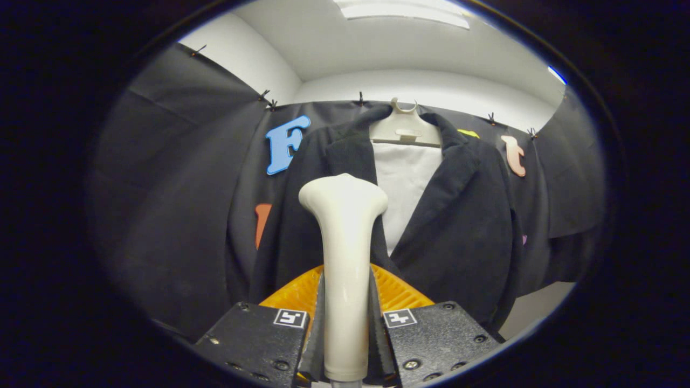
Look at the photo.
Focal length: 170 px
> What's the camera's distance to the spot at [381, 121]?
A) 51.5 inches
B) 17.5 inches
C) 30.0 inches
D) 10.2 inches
D
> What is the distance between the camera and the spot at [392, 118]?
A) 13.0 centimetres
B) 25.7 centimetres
B
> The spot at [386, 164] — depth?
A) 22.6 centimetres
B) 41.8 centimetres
A
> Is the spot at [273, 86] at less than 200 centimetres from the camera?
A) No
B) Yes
B
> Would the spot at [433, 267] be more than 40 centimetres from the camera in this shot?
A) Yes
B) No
B
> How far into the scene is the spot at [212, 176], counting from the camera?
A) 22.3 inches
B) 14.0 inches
A
